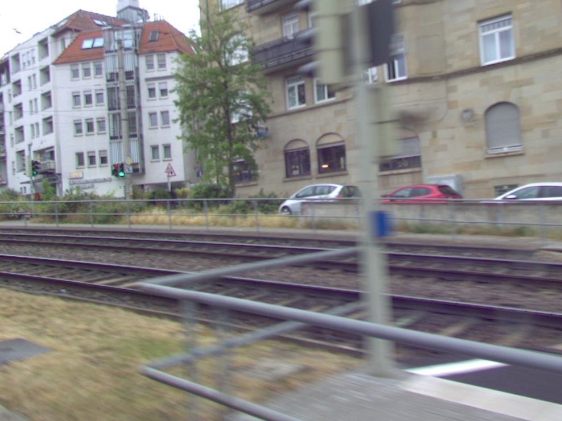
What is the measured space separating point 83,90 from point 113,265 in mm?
50011

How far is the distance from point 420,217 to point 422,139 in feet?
35.0

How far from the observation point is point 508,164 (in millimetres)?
22119

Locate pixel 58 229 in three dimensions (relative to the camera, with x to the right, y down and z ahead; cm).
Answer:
(-831, 66, 2203)

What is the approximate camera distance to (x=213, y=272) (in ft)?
35.5

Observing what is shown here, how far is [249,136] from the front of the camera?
30344 mm

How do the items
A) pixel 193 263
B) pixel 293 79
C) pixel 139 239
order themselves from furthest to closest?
pixel 293 79, pixel 139 239, pixel 193 263

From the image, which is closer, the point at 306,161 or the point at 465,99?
the point at 465,99

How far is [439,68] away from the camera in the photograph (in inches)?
942

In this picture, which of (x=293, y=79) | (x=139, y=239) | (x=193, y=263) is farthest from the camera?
(x=293, y=79)

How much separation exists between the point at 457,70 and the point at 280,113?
34.6 ft

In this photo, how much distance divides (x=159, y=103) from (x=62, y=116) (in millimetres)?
10331

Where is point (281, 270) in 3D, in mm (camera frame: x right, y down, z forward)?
(22, 1089, 10785)

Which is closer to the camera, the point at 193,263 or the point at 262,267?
the point at 262,267

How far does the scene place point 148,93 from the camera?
186 ft

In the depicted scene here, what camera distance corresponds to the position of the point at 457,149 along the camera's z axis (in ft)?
77.5

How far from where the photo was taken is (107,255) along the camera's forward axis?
48.8 ft

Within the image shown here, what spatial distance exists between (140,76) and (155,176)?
9.79m

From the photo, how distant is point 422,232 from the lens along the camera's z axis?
576 inches

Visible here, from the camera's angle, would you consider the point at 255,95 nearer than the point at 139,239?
No

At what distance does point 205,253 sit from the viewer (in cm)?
1443

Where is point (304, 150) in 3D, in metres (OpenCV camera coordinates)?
(1.28, -3.13, 30.11)

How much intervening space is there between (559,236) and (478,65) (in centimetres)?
1243
